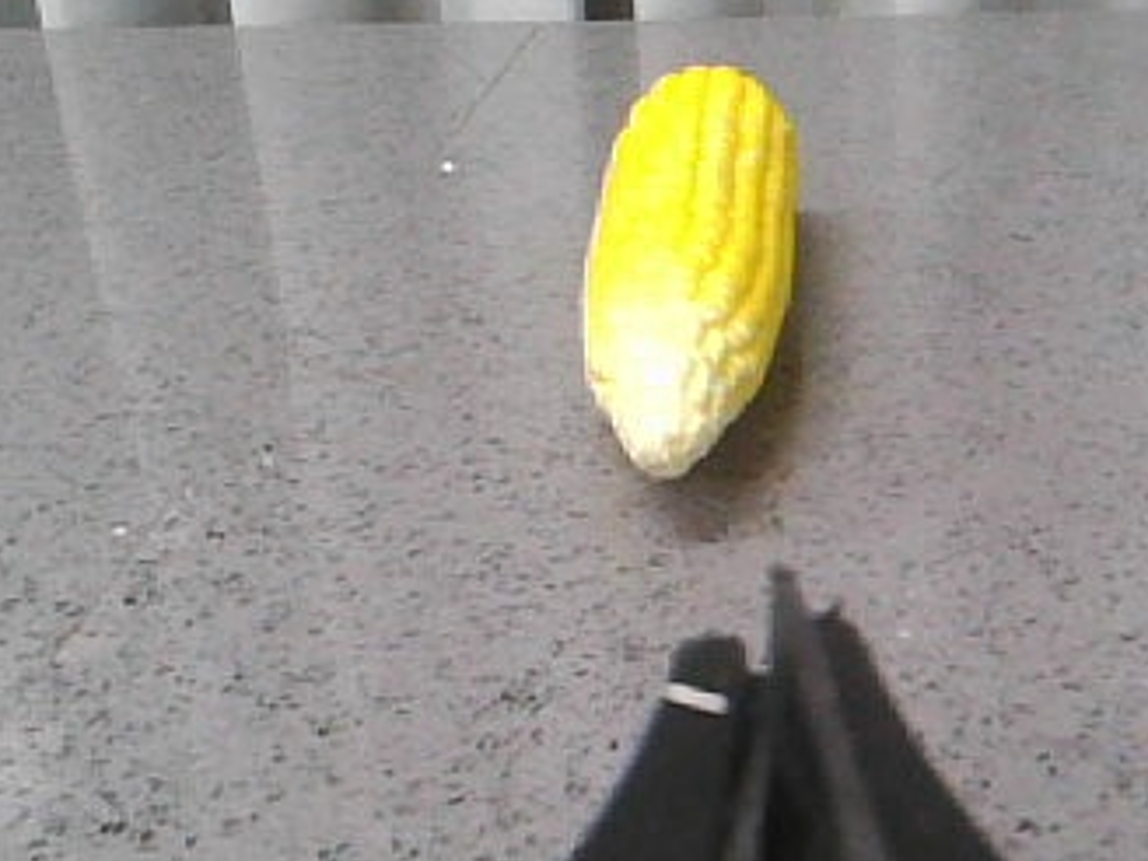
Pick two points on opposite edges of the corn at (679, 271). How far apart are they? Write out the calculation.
True size ≈ 4.4 cm
Edges: (585, 267), (788, 277)
Size in the image = √((788 - 585)² + (277 - 267)²) = 203 px
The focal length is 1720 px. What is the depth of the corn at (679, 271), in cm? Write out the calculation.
Depth = focal length × true size / size in the image = 1720 × 4.4 / 203 = 37.3 cm
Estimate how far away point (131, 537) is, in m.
0.342
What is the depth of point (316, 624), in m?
0.310
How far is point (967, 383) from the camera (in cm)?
39.4
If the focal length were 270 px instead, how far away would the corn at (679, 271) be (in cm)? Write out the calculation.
Depth = focal length × true size / size in the image = 270 × 4.4 / 203 = 5.9 cm
